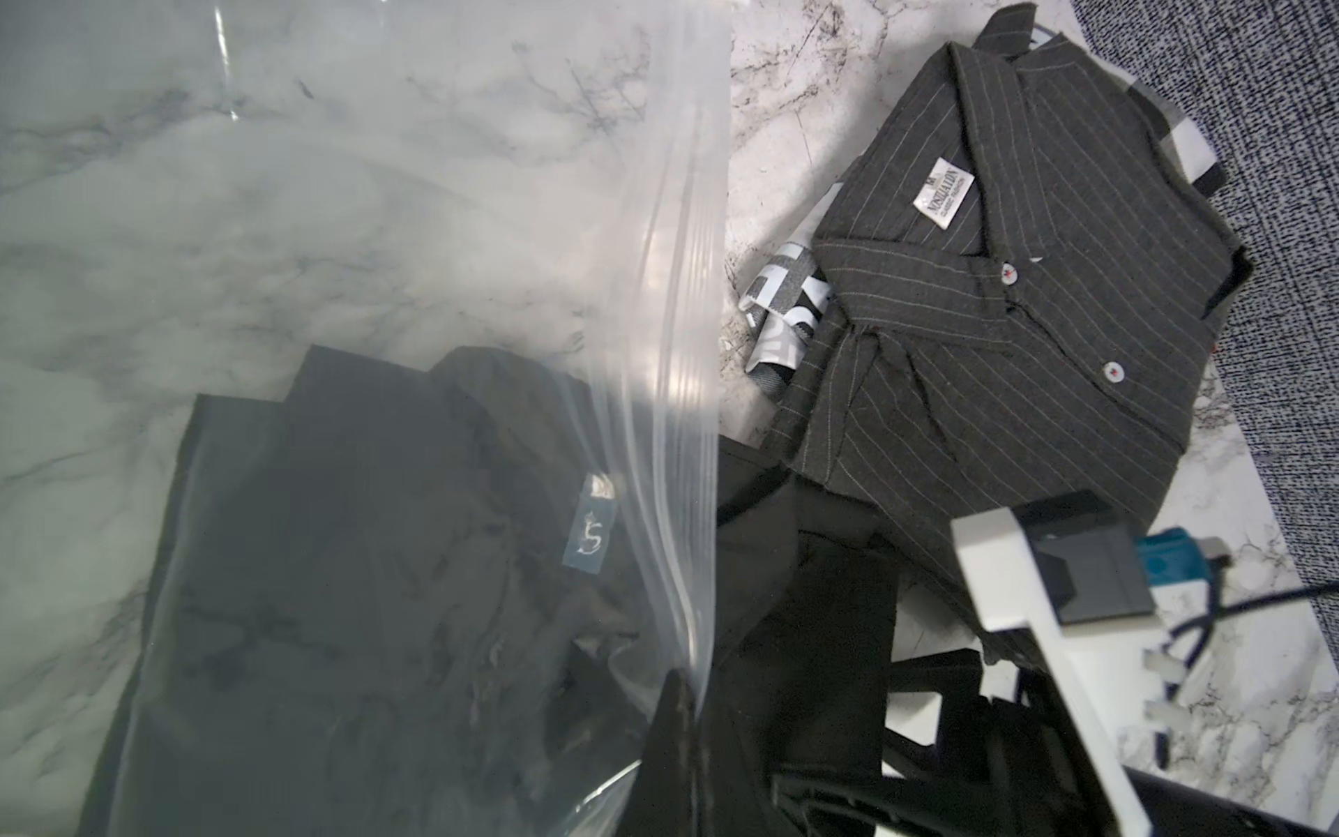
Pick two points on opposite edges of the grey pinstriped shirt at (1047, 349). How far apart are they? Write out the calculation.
Actual span ≈ 23.6 cm
Edge pixels: (845, 183), (1178, 457)
Span in pixels = √((1178 − 845)² + (457 − 183)²) = 431 px
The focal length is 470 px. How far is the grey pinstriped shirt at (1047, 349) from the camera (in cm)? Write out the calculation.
Distance = focal length × actual span ÷ span in pixels = 470 × 23.6 ÷ 431 = 25.7 cm
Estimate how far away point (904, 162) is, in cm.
25.1
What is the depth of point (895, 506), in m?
0.216
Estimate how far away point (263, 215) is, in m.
0.184
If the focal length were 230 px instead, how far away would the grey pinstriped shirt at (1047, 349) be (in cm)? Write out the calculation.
Distance = focal length × actual span ÷ span in pixels = 230 × 23.6 ÷ 431 = 12.6 cm
